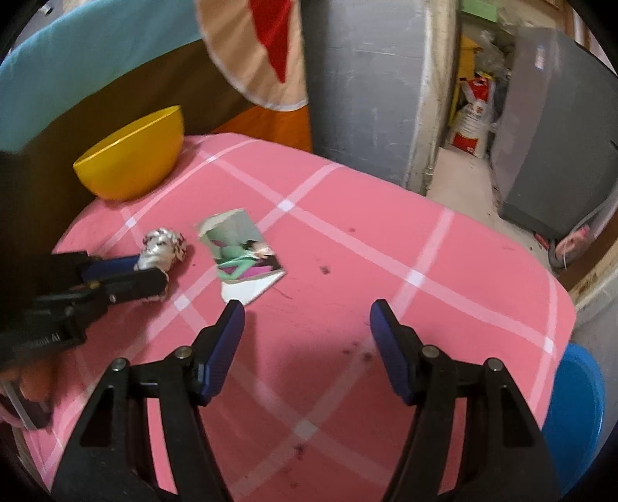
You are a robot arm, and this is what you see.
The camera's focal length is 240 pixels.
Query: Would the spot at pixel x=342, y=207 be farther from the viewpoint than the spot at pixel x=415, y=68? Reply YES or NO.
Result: NO.
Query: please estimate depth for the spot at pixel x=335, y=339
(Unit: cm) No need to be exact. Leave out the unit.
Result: 11
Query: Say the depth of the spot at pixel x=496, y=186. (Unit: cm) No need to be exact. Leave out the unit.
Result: 80
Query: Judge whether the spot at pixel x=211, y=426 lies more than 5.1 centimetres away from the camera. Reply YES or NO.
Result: YES.
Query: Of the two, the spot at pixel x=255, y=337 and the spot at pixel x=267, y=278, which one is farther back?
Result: spot at pixel x=267, y=278
